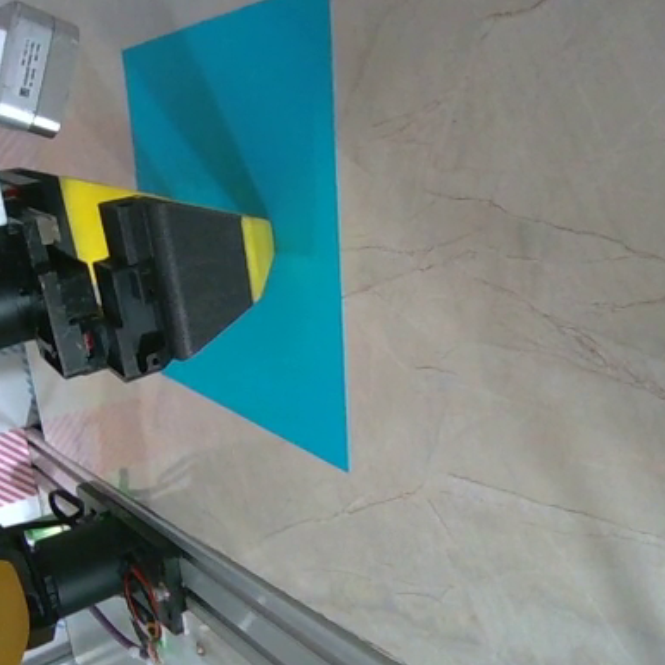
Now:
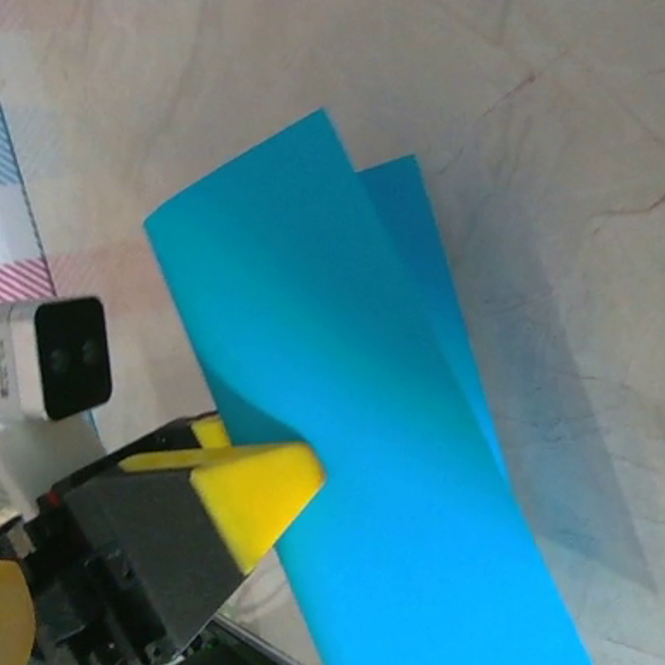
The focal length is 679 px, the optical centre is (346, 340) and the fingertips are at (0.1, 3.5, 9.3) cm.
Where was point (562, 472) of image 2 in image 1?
[429, 302]
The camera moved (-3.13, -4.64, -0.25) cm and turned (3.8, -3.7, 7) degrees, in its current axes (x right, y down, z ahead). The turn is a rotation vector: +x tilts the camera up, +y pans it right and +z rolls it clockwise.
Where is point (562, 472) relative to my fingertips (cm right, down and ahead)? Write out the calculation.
Same point in image 1: (429, 302)
Lens distortion: small
Without the rotation = (429, 302) rotated by (-3.8, 3.7, -7) degrees = (471, 334)
Disparity in y = 334 − 472 = -138 px
Pixels from centre = 334 − 340 = -6 px
Depth = (focal length × move down − pixels from centre × move ahead) ÷ disparity = (679 × (-4.64) − (-6) × (-0.25)) ÷ (-138) = (-3150.56 − 1.5) ÷ (-138) = -3152.06 ÷ (-138) = 22.8 cm
Right of the camera = (x − centre x) × depth ÷ focal length = (562 − 346) × 22.8 ÷ 679 = 7.3 cm
Down from the camera = (y − centre y) × depth ÷ focal length = (472 − 340) × 22.8 ÷ 679 = 4.4 cm
From the fingertips = (right, down, depth) − fingertips = (7.3, 4.4, 22.8) − (0.1, 3.5, 9.3) = (7.2, 0.9, 13.5) cm
If I closed now, would that point be between the fingertips? no
